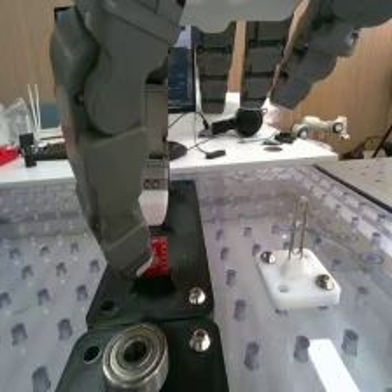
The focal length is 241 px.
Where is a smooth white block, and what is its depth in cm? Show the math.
Position in the image: (302, 291)
Endpoints: (263, 282), (331, 274)
Size in the image = √((331 - 263)² + (282 - 274)²) = 68 px
Real size ≈ 3.9 cm
Distance = focal length × real size / size in the image = 241 × 3.9 / 68 = 13.8 cm
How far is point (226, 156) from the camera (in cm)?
71.0
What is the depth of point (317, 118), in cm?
259.1
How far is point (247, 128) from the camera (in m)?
0.916
